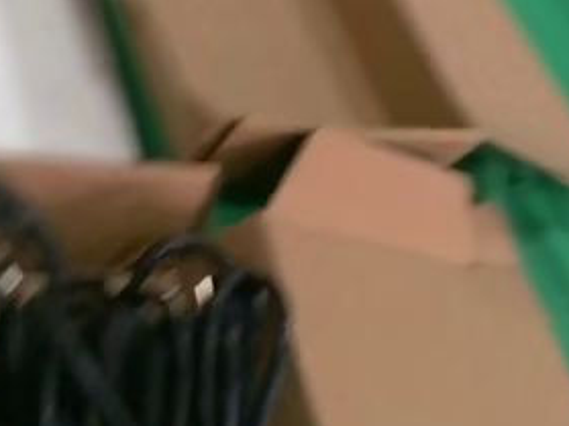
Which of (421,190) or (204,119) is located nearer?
(204,119)

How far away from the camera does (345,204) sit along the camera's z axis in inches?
15.68

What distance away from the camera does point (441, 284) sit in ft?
1.468

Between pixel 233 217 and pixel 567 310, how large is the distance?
0.780 ft

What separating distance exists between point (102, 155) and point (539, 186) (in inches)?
12.90

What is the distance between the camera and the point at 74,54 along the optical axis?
40.1 cm

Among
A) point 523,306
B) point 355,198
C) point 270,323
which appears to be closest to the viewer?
point 270,323

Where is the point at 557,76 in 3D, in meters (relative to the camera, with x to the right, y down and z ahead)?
(0.226, -0.115, 0.698)

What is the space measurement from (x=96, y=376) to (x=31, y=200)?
2.95 inches

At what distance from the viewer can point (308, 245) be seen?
374mm

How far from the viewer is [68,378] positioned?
0.835 ft

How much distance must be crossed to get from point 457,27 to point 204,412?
387 mm

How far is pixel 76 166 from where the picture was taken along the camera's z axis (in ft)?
0.970

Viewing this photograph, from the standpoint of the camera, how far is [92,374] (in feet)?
0.846

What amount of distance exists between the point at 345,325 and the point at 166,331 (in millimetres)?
103

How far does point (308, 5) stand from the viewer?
53.9 cm

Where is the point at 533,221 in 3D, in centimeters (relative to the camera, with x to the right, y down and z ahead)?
(16.1, 0.5, 55.3)

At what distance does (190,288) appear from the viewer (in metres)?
0.327

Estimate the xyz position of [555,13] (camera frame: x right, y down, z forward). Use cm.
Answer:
(24.7, -18.5, 76.4)

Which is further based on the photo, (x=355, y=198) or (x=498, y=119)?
(x=498, y=119)

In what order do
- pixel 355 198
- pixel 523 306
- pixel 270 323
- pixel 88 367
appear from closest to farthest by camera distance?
1. pixel 88 367
2. pixel 270 323
3. pixel 355 198
4. pixel 523 306

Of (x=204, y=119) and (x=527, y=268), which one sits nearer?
(x=204, y=119)

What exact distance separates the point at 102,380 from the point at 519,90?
0.437m
